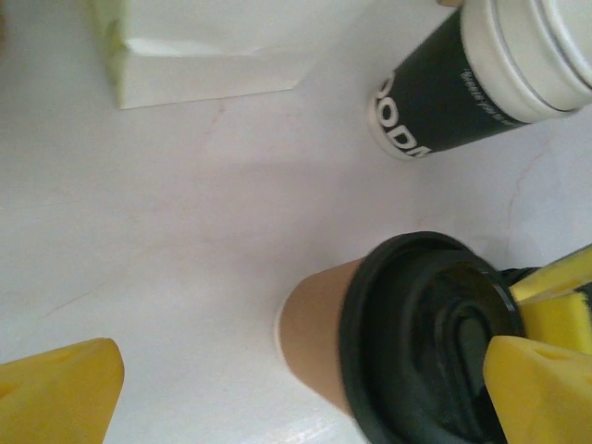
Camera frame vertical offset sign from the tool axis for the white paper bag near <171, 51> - Up.
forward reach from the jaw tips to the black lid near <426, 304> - 1 inch.
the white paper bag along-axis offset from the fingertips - 4 inches.
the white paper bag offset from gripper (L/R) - 2 inches to the left.
